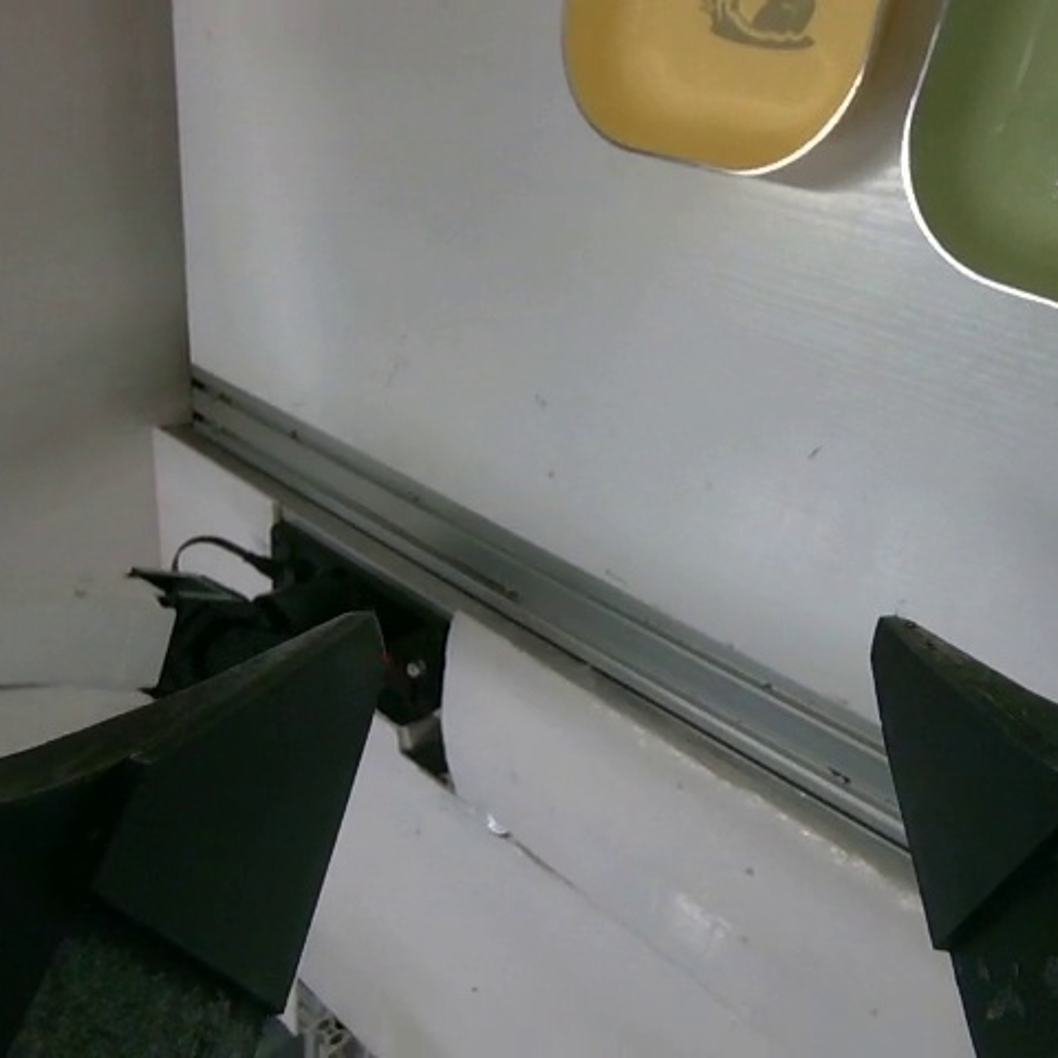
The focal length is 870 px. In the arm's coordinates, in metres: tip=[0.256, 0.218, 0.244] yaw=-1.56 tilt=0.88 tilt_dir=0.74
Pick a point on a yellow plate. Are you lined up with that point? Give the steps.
Yellow plate: at (732, 87)
Where the gripper would land if it went straight down: (1028, 455)
Gap right in the picture: about -0.128 m
Gap up in the picture: about 0.140 m
Picture right, in the arm's axes = (cos(yaw), sin(yaw)) = (cos(-1.56), sin(-1.56)) = (0.011, -1.000)
Picture up, in the arm's axes = (-sin(yaw), cos(yaw)) = (1.000, 0.011)
Move = gap right * picture right + gap up * picture up = -0.128 * (0.011, -1.000) + 0.140 * (1.000, 0.011) = (0.139, 0.130) m
Goal = tip + move = (0.256, 0.218) + (0.139, 0.130) = (0.395, 0.348) m
Distance to move = sqrt(0.139^2 + 0.130^2) = 0.190 m
Lined up (within 0.02 m)? 0.190 >= 0.02, so no
